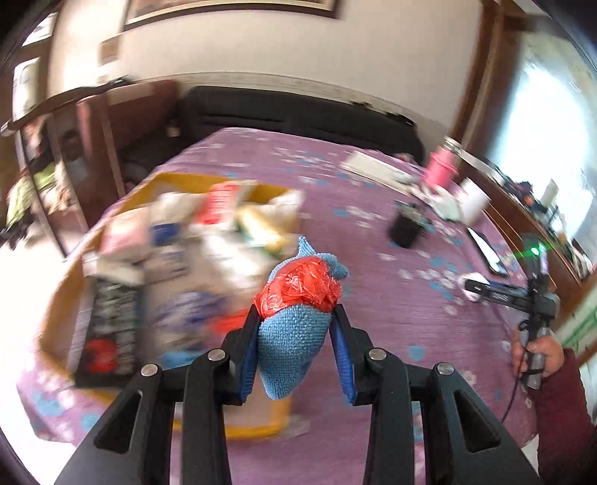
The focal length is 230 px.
what is distance of point [321, 426] to the camera
a: 30.1 cm
b: 14.8 cm
b
depth from camera for point [326, 135]
a: 224.7 cm
b: 141.7 cm
c: 56.4 cm
d: 89.4 cm
b
depth from camera for point [363, 171]
a: 33.5 cm
b: 57.5 cm
c: 98.8 cm
d: 19.5 cm
b
How much depth separates point [274, 283] from point [256, 112]?
a: 123.9 cm
b: 71.5 cm
c: 371.6 cm
d: 214.6 cm
a
Let me check the distance from point [326, 135] to point [256, 112].
a: 51.1 cm
b: 109.1 cm
a
Need the farther of point [279, 230] and point [321, 146] from the camera.
a: point [321, 146]
b: point [279, 230]
a
